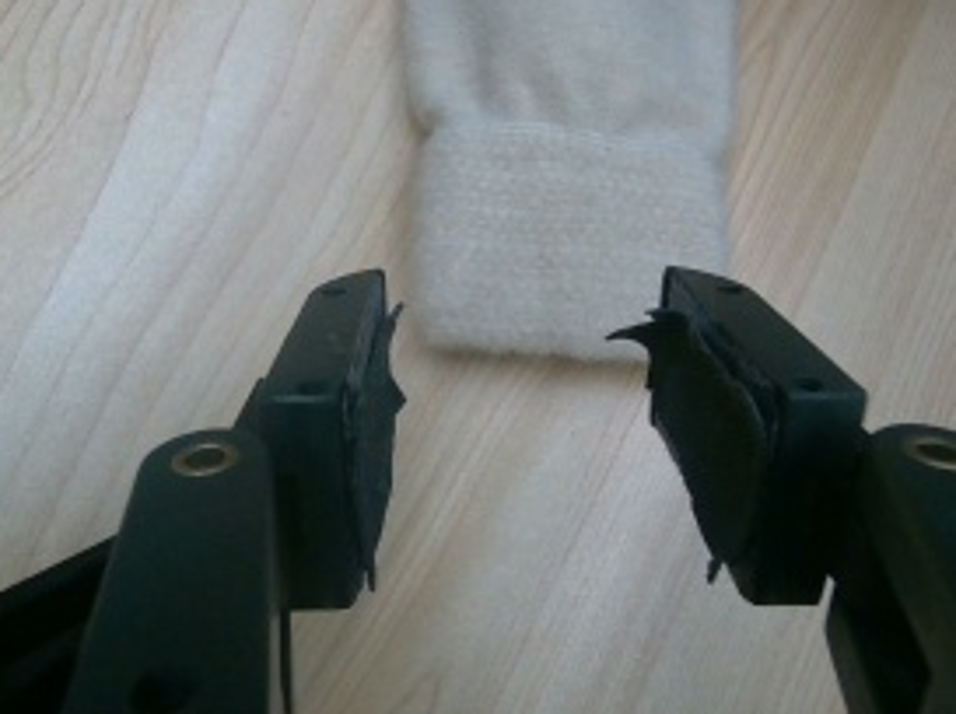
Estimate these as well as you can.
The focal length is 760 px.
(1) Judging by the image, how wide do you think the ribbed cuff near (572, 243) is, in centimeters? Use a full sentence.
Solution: A grasp on the ribbed cuff near (572, 243) requires a jaw opening of about 7.6 centimeters.
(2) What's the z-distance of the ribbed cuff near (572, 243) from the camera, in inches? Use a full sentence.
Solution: The z-distance from the camera to the ribbed cuff near (572, 243) is 7.0 inches.
